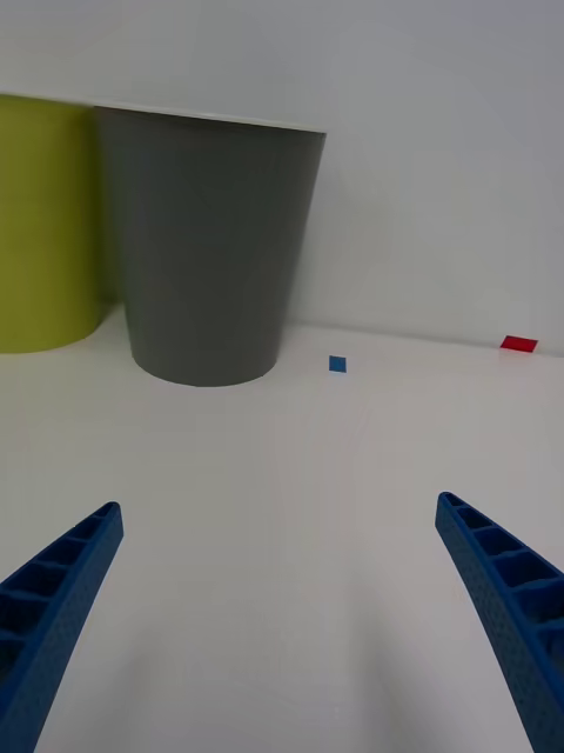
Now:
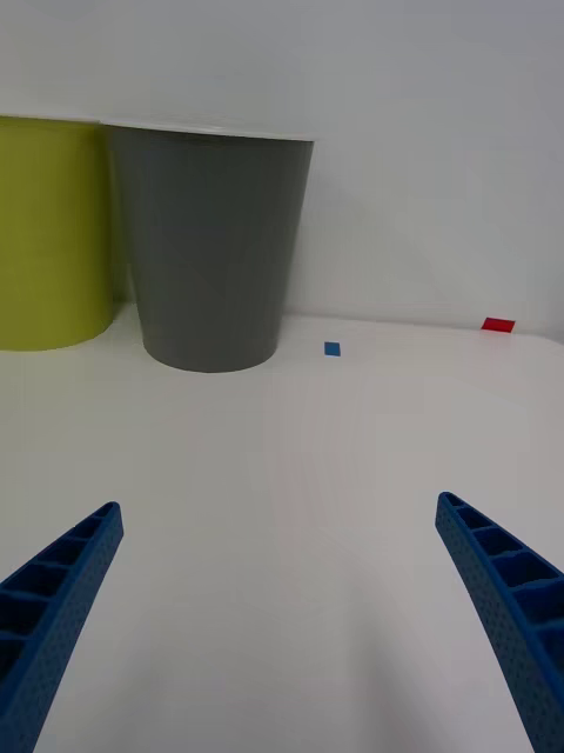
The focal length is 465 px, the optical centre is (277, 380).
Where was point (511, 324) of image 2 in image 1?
[533, 343]
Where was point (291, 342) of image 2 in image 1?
[294, 355]
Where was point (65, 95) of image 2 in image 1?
[58, 79]
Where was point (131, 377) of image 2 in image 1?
[115, 387]
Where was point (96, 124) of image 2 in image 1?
[87, 107]
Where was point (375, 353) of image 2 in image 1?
[385, 369]
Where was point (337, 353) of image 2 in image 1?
[343, 368]
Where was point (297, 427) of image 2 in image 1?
[298, 452]
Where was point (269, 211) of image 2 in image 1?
[274, 209]
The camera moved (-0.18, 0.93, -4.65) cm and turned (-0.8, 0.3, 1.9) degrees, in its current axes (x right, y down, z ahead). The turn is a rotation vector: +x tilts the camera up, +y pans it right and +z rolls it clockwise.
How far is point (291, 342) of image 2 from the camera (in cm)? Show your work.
Same point in image 1: (294, 355)
Lens distortion: small
With the camera's turn undone = (294, 355) rotated by (0.8, -0.3, -1.9) degrees = (291, 348)
Shift in y = 348 − 342 = 6 px, too small to triangulate
Depth ≈ 58.1 cm
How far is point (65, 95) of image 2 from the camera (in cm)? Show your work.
Same point in image 1: (58, 79)
Lens distortion: small
With the camera's turn undone = (58, 79) rotated by (0.8, -0.3, -1.9) degrees = (43, 77)
Shift in x = 43 − 65 = -22 px
Pixels from centre = 43 − 277 = -234 px
Depth = (focal length × move right − pixels from centre × move ahead) ÷ shift = (465 × (-0.18) − (-234) × (-4.65)) ÷ (-22) = (-83.7 − 1088.1) ÷ (-22) = -1171.8 ÷ (-22) = 53.3 cm
